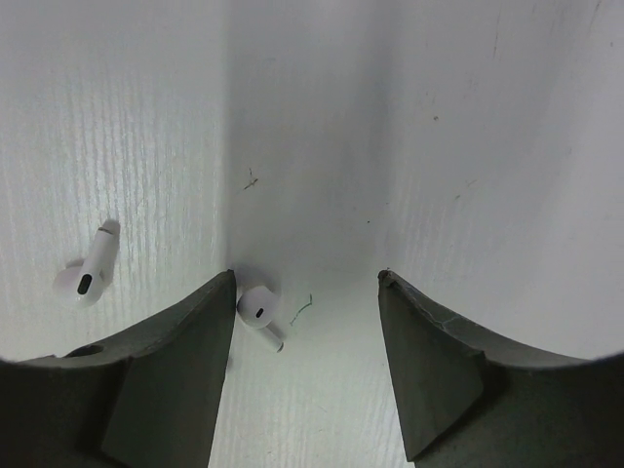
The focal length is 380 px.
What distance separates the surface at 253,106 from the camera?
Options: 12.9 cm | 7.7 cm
12.9 cm
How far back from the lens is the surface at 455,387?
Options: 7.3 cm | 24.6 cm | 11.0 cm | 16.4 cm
7.3 cm
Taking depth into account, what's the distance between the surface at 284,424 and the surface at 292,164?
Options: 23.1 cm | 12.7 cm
12.7 cm
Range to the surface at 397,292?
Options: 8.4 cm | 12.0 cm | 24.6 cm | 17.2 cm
12.0 cm
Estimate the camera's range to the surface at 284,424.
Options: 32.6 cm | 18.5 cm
18.5 cm
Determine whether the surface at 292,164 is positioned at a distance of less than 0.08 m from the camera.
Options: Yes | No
No
